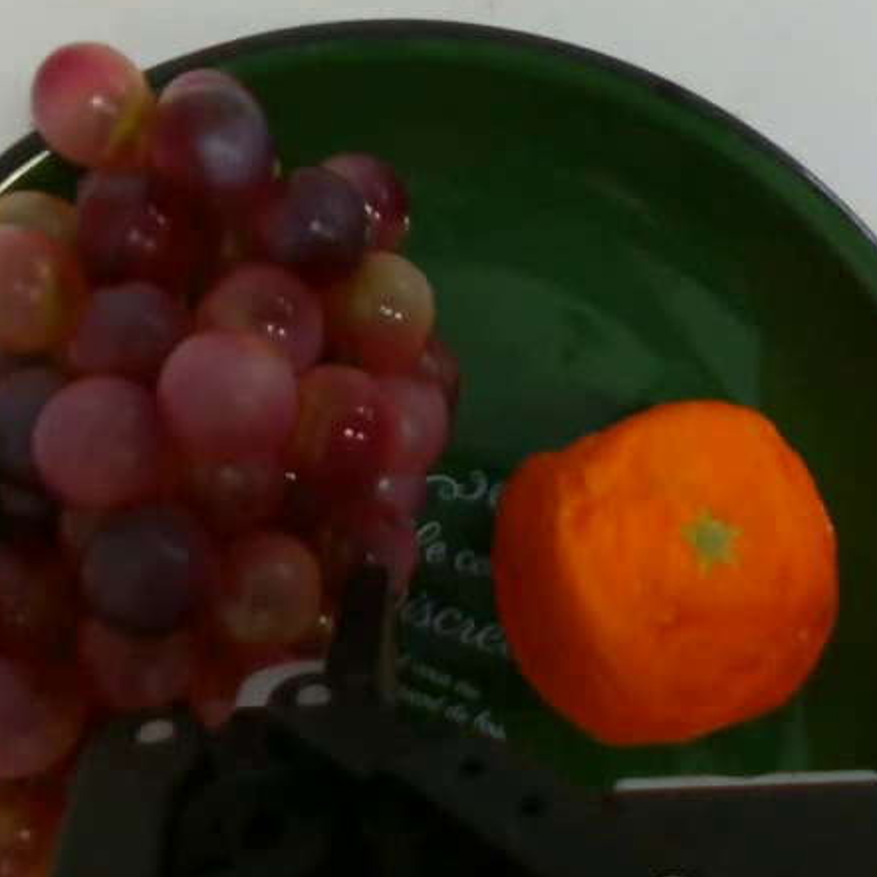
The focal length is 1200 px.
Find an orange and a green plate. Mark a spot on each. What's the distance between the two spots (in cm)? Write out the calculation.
Orange: at (667, 546), depth ≈ 19.4 cm
Green plate: at (624, 249), depth ≈ 25.1 cm
Offset across the image ≈ 5.8 cm
Depth offset = 25.1 - 19.4 = 5.7 cm
Total distance = √(offset across the image² + depth offset²) = √(5.8² + 5.7²) = 8.1 cm
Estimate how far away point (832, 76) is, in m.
0.27
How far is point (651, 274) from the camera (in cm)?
25.1
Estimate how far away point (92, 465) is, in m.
0.18
